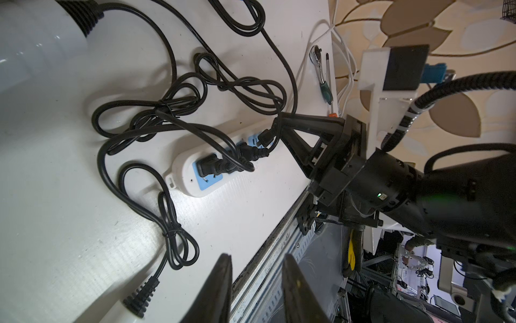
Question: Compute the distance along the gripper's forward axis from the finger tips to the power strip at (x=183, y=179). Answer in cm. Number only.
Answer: 10.0

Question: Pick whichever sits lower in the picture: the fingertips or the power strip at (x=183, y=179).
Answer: the fingertips

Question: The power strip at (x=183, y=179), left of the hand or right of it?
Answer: left

